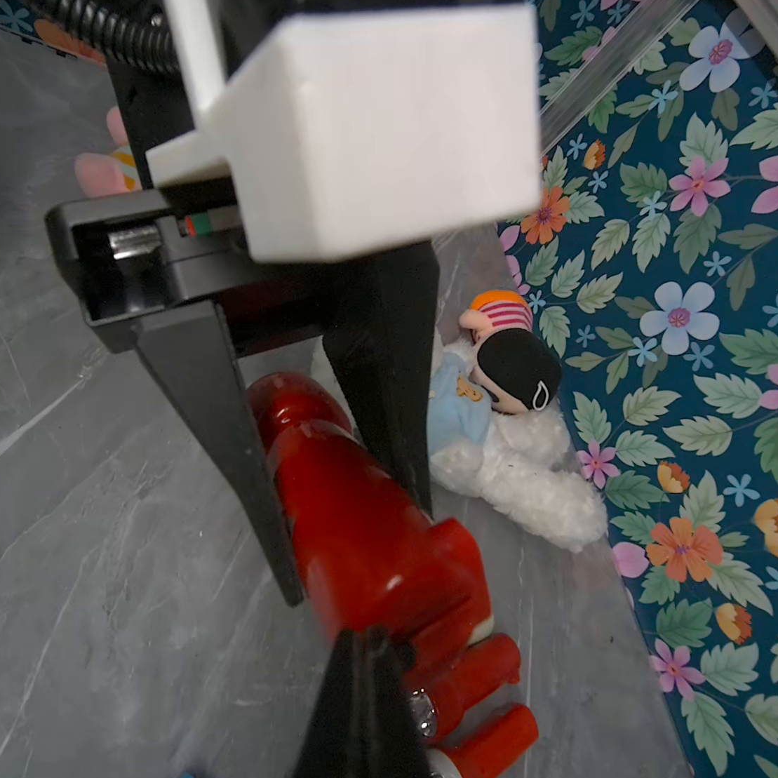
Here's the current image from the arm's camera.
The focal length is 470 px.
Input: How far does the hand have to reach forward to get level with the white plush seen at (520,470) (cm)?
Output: ~29.8 cm
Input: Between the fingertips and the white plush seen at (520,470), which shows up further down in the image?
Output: the fingertips
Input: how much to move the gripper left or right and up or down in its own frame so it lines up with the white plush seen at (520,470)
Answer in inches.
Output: right by 6.1 in; down by 6.8 in
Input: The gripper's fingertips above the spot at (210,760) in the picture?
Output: yes
